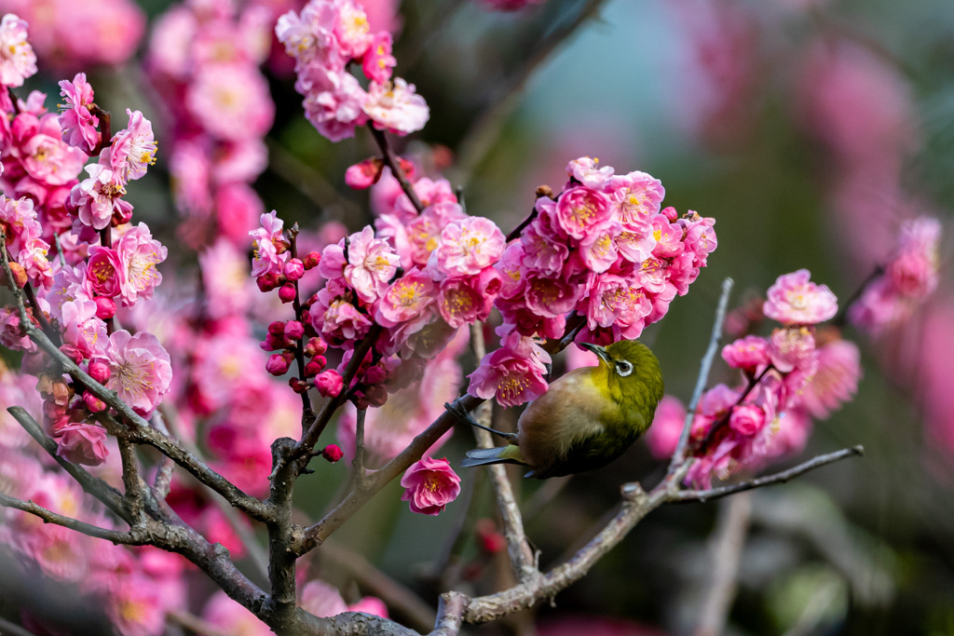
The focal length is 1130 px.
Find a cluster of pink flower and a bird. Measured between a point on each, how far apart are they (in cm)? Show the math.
Cluster of pink flower: pixel (589, 272), depth ≈ 41.2 cm
Bird: pixel (583, 414), depth ≈ 51.5 cm
Offset in the image plane ≈ 6.1 cm
Depth offset = 51.5 - 41.2 = 10.3 cm
Total distance = sqrt(offset in the image plane^2 + depth offset^2) = sqrt(6.1^2 + 10.3^2) = 12.0 cm
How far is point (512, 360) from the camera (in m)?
0.433
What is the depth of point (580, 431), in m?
0.514
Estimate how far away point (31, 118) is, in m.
0.466
